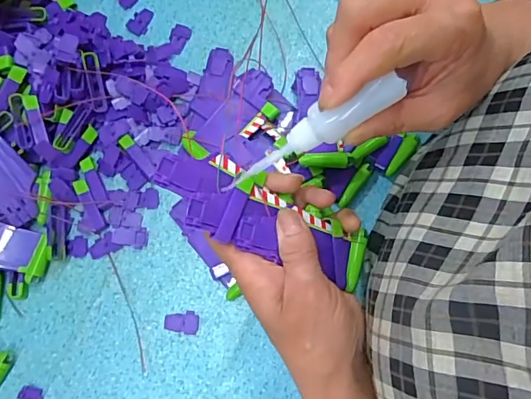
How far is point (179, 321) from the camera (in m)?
0.355
